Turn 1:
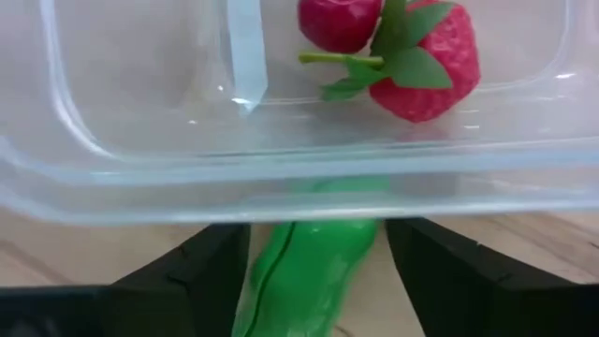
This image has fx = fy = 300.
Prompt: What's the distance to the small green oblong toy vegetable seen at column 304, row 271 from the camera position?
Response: 100 millimeters

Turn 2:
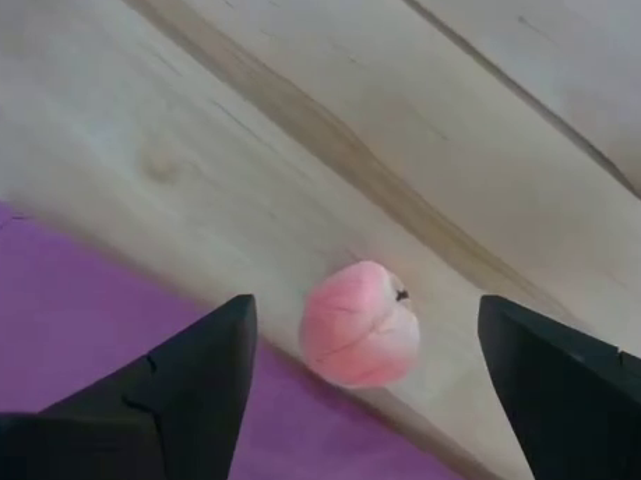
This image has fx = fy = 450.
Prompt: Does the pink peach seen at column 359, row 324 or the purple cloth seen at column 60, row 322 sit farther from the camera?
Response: The purple cloth

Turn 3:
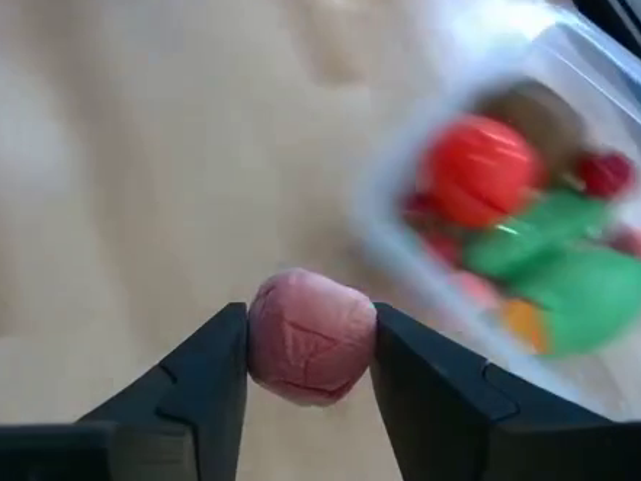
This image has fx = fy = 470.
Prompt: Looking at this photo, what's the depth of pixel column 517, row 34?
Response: 351 millimeters

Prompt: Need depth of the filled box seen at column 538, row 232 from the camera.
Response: 260 millimeters

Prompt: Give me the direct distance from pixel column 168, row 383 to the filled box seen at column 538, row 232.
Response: 239 millimeters

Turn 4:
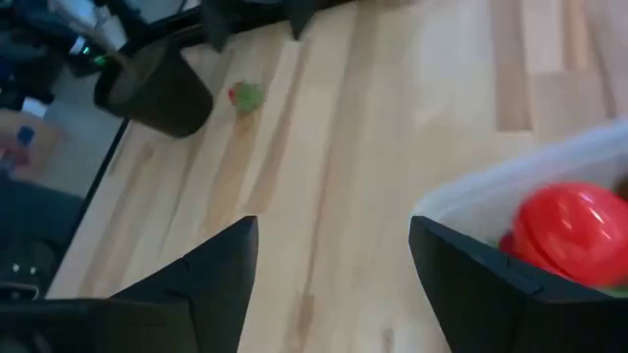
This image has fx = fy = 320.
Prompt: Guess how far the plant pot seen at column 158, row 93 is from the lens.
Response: 360 millimeters

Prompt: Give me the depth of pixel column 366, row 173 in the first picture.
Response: 110 millimeters

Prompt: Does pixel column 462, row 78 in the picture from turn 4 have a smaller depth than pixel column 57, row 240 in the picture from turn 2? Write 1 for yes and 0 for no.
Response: 0

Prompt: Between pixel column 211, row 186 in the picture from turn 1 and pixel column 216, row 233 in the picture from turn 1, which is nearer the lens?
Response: Pixel column 216, row 233 in the picture from turn 1

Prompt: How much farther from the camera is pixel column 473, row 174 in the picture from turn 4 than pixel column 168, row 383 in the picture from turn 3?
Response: 180 millimeters

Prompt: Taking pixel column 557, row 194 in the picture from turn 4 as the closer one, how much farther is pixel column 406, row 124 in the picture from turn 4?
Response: 121 millimeters

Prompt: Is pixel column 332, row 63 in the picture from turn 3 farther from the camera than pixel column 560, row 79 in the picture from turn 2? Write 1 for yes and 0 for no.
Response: 1

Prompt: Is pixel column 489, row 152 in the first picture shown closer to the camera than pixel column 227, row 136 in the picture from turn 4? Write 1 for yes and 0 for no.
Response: 1

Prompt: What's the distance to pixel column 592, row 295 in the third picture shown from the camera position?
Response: 261 millimeters

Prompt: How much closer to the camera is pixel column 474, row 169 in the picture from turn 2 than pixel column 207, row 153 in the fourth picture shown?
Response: 280 millimeters

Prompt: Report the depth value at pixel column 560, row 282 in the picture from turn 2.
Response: 118 millimeters

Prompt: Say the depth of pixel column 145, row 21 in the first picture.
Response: 116 millimeters

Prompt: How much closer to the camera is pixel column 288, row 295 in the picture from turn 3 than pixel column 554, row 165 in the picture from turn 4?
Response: 74 millimeters

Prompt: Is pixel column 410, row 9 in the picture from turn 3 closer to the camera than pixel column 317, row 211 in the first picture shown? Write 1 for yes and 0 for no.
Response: 0

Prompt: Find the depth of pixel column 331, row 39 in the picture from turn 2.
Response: 114 millimeters

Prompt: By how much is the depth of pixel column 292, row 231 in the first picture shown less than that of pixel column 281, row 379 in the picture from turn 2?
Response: 34 millimeters

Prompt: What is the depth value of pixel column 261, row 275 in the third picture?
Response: 252 millimeters

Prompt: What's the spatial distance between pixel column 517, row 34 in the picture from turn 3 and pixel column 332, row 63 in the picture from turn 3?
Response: 145 millimeters

